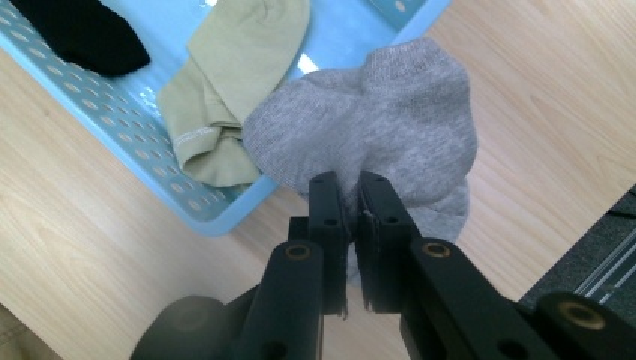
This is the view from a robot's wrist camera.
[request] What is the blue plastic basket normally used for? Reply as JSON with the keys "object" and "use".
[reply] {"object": "blue plastic basket", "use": "holding and organising small items"}
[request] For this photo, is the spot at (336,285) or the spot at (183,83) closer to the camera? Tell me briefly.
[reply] The spot at (336,285) is in front.
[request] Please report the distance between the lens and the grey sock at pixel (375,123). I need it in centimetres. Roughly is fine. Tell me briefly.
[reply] 11 centimeters or so.
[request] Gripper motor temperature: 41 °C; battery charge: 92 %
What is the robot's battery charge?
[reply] The battery charge is 92 %.
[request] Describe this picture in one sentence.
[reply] A black gripper holds grey sock fabric over a light wooden surface, beside a blue plastic basket with green and black fabric items in it.
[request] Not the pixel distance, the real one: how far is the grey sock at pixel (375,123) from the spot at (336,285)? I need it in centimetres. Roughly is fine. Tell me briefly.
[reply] Somewhere around 5 centimeters.
